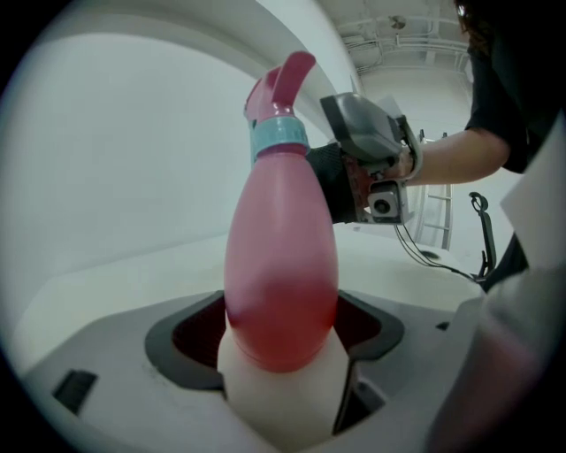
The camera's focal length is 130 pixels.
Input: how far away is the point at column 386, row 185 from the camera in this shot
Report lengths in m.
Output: 0.115 m.
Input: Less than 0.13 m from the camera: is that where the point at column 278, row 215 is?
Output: Yes.
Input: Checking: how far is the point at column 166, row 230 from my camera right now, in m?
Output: 0.258 m.
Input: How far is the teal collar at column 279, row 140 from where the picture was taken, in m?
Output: 0.072 m.
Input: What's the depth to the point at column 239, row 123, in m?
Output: 0.335 m.
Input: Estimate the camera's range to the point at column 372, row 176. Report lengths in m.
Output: 0.125 m.
